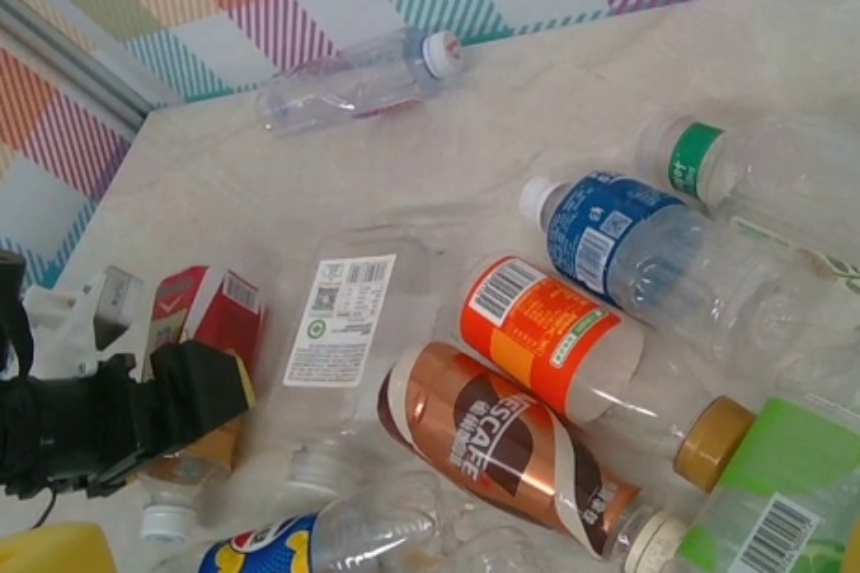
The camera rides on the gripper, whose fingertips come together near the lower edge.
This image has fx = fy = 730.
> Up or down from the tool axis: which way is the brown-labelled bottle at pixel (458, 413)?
down
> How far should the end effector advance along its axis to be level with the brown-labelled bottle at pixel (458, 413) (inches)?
8.6
